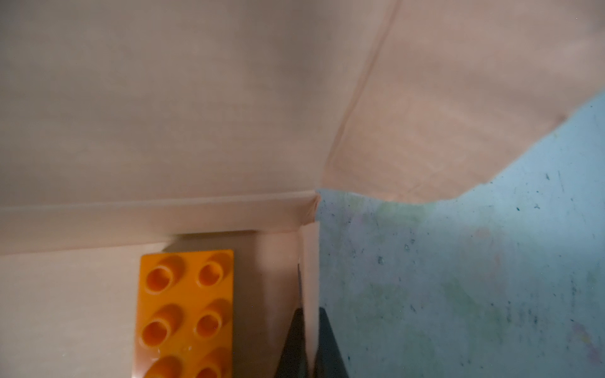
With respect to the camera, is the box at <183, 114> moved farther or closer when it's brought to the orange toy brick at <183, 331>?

Farther

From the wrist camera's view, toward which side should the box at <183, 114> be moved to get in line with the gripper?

Right

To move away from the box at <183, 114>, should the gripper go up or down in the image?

Down

